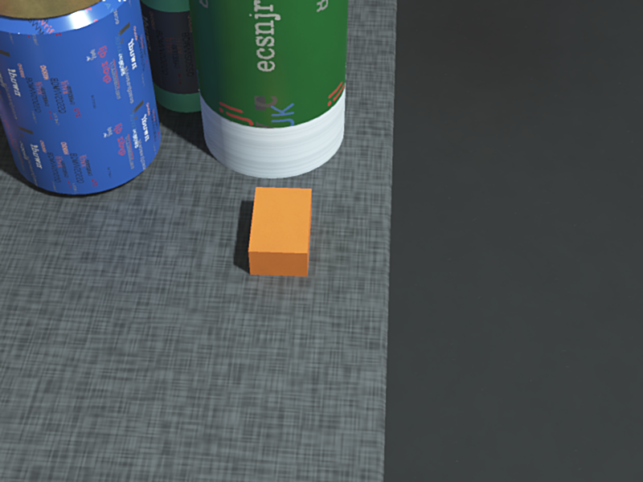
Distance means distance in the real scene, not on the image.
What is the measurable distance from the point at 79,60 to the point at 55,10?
3.0 centimetres

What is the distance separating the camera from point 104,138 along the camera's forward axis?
20.80 inches

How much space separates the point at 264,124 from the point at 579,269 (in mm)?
959

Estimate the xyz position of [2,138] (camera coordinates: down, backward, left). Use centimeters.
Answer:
(-6.4, -59.2, 19.8)

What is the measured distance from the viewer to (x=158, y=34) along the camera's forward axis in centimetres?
56.8

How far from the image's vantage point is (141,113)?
1.773ft

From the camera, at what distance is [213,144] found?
57.5 cm

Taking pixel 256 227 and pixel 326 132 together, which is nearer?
pixel 256 227

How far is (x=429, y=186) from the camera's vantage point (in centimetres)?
150.9

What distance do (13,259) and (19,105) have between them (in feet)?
0.28

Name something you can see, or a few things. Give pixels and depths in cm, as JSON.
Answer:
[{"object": "block", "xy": [280, 232], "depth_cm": 51.6}]

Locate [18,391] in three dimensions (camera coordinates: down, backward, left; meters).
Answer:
(0.075, -0.471, 0.150)

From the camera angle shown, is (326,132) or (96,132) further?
(326,132)

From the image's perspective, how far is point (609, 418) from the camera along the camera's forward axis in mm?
1232

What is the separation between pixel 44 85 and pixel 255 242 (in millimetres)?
136

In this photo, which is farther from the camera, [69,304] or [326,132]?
[326,132]

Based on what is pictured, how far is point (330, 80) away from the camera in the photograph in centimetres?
53.6

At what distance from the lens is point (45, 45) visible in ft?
1.55
